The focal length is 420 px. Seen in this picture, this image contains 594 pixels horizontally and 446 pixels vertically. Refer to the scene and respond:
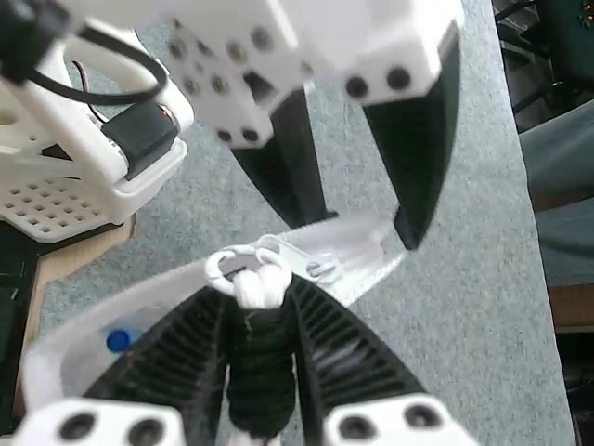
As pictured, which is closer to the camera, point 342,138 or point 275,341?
point 275,341

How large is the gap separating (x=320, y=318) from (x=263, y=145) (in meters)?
0.06

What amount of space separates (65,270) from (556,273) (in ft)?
3.94

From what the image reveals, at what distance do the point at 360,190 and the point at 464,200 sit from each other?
15.4 cm

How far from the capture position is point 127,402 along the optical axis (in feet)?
0.25

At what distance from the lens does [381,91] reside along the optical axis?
9.3 cm

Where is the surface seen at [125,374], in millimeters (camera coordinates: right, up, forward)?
(-33, -31, 84)

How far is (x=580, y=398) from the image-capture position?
1523mm

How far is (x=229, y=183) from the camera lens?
14.54 inches

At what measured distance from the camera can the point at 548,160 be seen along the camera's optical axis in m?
1.10

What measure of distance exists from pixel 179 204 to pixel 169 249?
38 millimetres

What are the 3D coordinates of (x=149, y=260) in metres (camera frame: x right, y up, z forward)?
(-0.108, -0.032, 0.321)

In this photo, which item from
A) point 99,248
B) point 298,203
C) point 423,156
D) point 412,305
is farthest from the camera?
point 412,305

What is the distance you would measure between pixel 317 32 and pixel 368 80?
1.5 cm

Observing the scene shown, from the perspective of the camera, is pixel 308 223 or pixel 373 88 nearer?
pixel 373 88

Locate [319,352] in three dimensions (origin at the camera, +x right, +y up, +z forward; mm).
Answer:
(6, -30, 95)

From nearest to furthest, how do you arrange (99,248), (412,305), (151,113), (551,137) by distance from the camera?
(151,113)
(99,248)
(412,305)
(551,137)

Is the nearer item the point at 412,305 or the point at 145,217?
the point at 145,217

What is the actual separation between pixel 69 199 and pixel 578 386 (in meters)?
1.82

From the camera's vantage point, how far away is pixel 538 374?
1.593ft

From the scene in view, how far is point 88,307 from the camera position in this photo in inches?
11.55

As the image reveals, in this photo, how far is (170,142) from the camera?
227 mm

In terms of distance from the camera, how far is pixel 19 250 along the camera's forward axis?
278 mm
